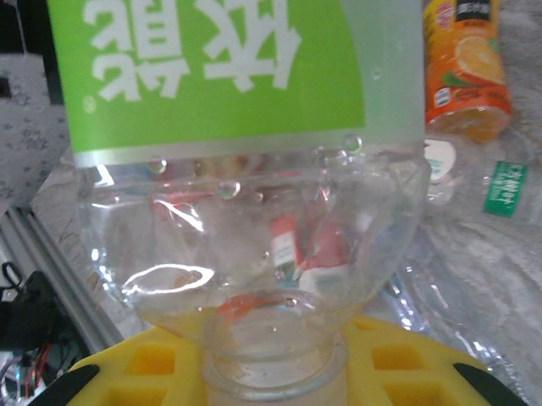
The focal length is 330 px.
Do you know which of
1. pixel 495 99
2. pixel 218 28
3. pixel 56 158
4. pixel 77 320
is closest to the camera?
pixel 218 28

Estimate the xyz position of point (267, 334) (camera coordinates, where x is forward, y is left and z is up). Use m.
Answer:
(0.063, 0.001, -0.025)

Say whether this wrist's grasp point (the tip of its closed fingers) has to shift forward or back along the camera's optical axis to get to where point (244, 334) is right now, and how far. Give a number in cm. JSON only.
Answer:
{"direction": "back", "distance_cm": 3.0}

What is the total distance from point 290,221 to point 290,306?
17mm

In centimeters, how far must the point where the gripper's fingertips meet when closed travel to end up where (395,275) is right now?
21.8

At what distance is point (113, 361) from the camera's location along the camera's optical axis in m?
0.066

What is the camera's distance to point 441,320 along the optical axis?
25.6 centimetres

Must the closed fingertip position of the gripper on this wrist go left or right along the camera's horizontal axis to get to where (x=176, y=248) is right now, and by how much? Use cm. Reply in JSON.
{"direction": "left", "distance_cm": 2.0}

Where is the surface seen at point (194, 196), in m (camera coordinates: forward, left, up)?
(0.063, 0.015, 0.001)

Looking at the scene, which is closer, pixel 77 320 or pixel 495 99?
pixel 495 99

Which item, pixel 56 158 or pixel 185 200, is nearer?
pixel 185 200

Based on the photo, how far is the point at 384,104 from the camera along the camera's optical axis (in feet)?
0.210

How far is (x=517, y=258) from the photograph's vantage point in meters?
0.248

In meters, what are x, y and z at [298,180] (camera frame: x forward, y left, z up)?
(0.063, -0.005, 0.004)

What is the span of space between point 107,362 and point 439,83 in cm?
29.0

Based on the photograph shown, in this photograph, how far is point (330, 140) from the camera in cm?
6.2

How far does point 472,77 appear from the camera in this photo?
250mm

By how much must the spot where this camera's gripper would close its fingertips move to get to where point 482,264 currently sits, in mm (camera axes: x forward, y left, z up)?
(163, -163, -12)

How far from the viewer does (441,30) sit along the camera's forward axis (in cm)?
28.0

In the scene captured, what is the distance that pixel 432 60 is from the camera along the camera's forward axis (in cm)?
28.3

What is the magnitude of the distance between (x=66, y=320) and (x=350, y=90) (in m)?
0.523

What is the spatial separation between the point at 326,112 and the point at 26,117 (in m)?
0.728

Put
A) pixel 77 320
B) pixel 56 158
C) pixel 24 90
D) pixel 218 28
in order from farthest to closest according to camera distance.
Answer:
pixel 56 158, pixel 24 90, pixel 77 320, pixel 218 28

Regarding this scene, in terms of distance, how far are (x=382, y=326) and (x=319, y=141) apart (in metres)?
0.048

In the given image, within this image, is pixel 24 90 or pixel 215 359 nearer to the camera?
pixel 215 359

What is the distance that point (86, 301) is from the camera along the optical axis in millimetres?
453
